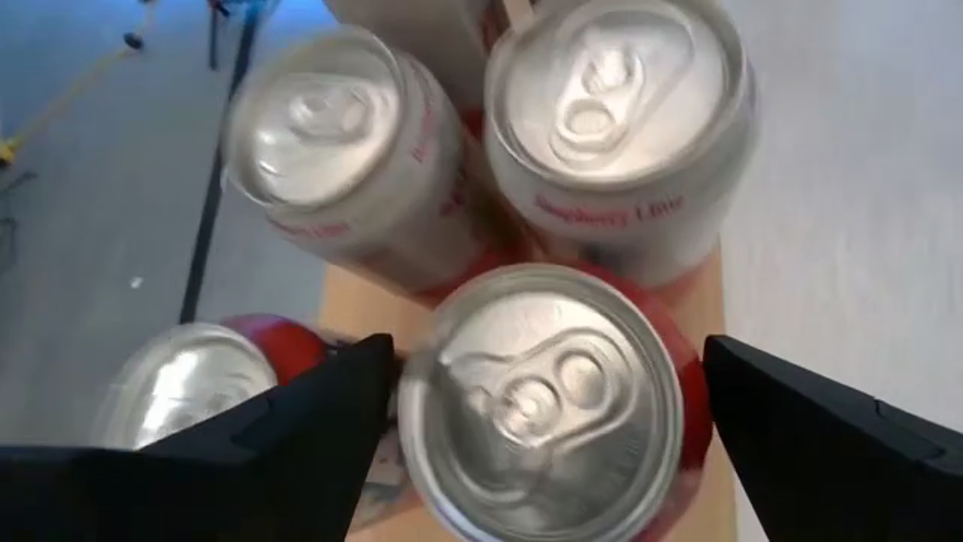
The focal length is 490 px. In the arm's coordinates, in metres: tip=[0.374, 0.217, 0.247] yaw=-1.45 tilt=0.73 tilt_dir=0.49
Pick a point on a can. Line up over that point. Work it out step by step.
Can: at (557, 419)
Spot straight below the gripper: (530, 360)
Offset right in the picture ~ 0.008 m
Offset up in the picture ~ -0.013 m
Picture right, in the arm's axes = (cos(yaw), sin(yaw)) = (cos(-1.45), sin(-1.45)) = (0.121, -0.993)
Picture up, in the arm's axes = (-sin(yaw), cos(yaw)) = (0.993, 0.121)
Move = offset right * picture right + offset up * picture up = 0.008 * (0.121, -0.993) + (-0.013) * (0.993, 0.121) = (-0.012, -0.010) m
Target = tip + move = (0.374, 0.217) + (-0.012, -0.010) = (0.362, 0.207) m
Distance to move = sqrt((-0.012)**2 + (-0.010)**2) = 0.016 m
Lined up to begin with (within 0.02 m)? 0.016 < 0.02, so yes
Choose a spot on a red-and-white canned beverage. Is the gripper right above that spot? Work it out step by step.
Red-and-white canned beverage: at (349, 151)
Spot straight below the gripper: (530, 360)
Offset right in the picture ~ -0.041 m
Offset up in the picture ~ 0.052 m
Picture right, in the arm's axes = (cos(yaw), sin(yaw)) = (cos(-1.45), sin(-1.45)) = (0.121, -0.993)
Picture up, in the arm's axes = (-sin(yaw), cos(yaw)) = (0.993, 0.121)
Move = offset right * picture right + offset up * picture up = -0.041 * (0.121, -0.993) + 0.052 * (0.993, 0.121) = (0.047, 0.047) m
Target = tip + move = (0.374, 0.217) + (0.047, 0.047) = (0.421, 0.264) m
Distance to move = sqrt(0.047**2 + 0.047**2) = 0.066 m
Lined up (within 0.02 m)? 0.066 >= 0.02, so no
